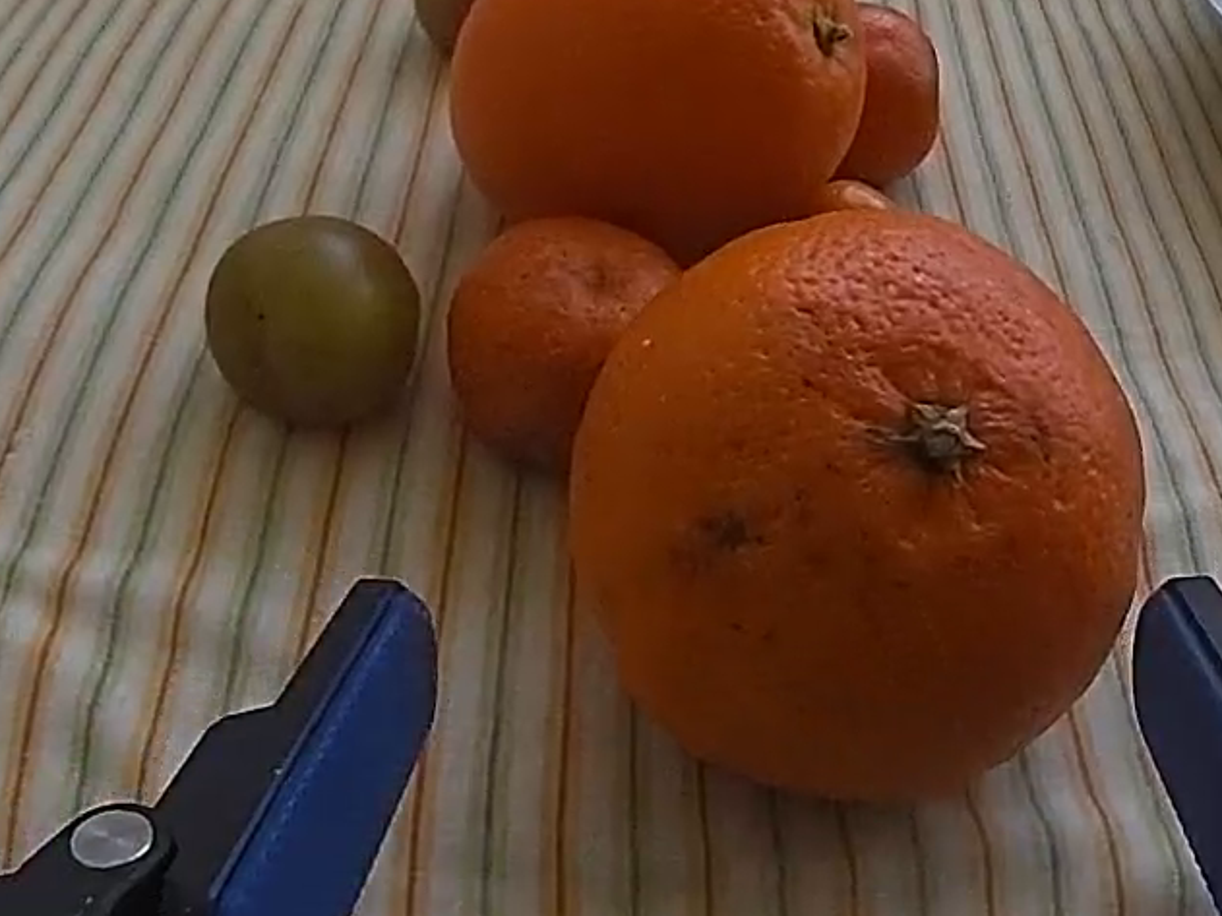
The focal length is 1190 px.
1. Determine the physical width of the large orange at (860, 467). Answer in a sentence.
I'd put it at 6.6 cm.
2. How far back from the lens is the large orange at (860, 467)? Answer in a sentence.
The camera is 12.1 cm from the large orange at (860, 467).
